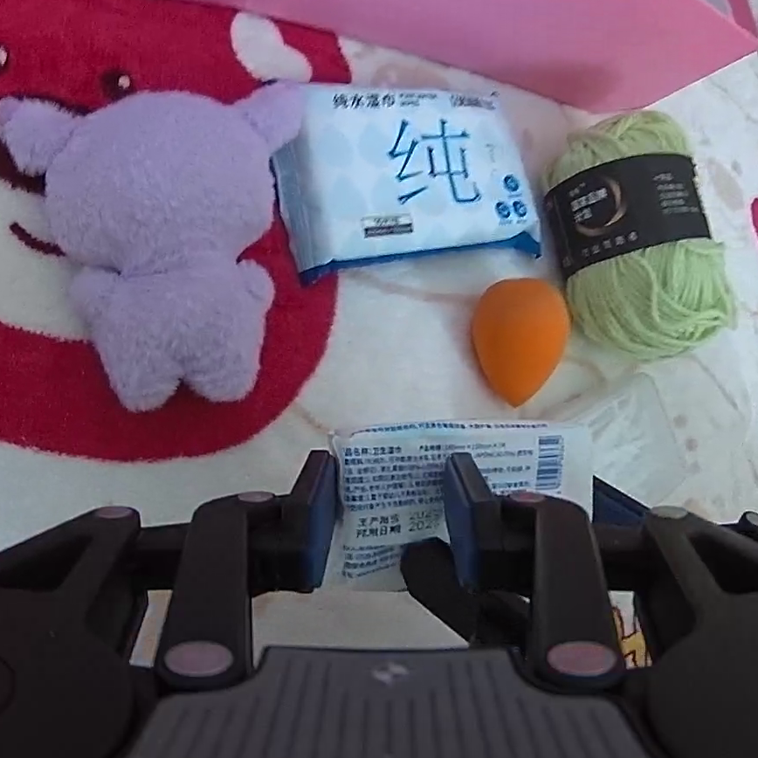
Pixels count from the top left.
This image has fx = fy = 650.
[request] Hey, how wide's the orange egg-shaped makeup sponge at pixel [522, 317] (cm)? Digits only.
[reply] 4.2
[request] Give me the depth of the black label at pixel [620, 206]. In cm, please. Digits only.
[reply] 27.4
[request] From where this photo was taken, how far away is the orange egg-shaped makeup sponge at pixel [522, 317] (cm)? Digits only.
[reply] 25.6
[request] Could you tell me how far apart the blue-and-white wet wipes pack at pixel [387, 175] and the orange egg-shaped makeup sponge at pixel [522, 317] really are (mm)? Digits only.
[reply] 78
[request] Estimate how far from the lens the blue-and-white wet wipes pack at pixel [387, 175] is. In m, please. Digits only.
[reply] 0.258
